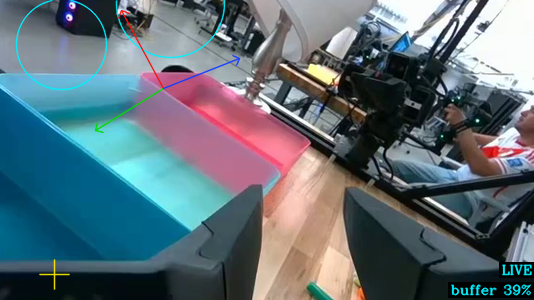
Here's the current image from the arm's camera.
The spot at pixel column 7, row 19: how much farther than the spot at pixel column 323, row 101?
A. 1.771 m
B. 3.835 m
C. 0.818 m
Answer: C.
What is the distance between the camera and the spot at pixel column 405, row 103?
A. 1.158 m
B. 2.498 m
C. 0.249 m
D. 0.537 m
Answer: D.
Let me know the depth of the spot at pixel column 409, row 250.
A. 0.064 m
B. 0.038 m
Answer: A.
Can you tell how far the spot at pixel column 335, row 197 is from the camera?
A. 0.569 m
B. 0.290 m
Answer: A.
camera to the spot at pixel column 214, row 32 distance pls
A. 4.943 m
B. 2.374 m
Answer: A.
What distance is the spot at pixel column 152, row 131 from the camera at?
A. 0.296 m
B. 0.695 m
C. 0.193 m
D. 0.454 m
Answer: D.
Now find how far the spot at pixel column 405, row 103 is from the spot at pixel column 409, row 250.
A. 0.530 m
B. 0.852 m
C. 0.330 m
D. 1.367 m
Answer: A.
